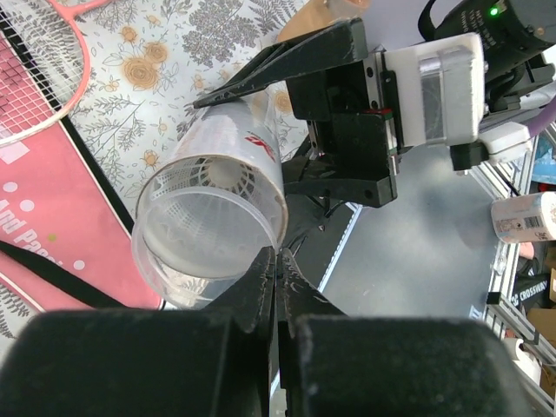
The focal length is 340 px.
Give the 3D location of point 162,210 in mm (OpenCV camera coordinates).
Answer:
(-50, 0, 146)

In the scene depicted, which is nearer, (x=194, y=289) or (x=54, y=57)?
(x=194, y=289)

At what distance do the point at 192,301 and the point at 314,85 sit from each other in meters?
0.17

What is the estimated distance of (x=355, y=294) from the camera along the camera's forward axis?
0.54 meters

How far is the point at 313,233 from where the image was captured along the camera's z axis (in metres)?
0.52

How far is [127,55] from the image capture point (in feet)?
1.43

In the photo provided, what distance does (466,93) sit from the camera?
152 mm

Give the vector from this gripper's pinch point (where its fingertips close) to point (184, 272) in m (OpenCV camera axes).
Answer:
(-0.043, 0.010, 0.013)

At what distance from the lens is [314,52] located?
199 mm

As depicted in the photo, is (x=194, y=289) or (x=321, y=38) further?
(x=321, y=38)

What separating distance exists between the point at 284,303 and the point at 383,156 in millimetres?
159

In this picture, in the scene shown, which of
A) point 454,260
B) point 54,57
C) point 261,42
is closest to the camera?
point 54,57

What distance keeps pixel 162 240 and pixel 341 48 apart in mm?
141

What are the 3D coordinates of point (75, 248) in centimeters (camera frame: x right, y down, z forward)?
(-21.4, 3.8, 35.2)

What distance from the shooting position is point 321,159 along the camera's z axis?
28.2cm

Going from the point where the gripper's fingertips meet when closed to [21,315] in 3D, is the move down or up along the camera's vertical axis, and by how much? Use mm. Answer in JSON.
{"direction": "down", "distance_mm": 83}

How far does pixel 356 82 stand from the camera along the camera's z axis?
8.94 inches

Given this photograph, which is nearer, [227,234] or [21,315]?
[227,234]

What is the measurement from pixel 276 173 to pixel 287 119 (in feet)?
1.35

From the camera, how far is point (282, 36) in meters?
0.53

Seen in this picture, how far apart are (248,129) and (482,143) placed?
122mm

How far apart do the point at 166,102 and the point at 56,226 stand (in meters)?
0.21

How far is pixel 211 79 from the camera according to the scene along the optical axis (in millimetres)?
493

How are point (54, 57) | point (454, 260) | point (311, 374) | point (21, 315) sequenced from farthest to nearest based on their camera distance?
1. point (454, 260)
2. point (54, 57)
3. point (21, 315)
4. point (311, 374)

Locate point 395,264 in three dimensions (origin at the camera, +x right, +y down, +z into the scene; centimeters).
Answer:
(20.8, 9.4, 60.2)

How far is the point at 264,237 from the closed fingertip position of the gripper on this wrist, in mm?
9

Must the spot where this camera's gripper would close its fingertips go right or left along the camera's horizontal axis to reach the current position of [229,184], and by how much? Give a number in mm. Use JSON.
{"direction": "left", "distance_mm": 21}
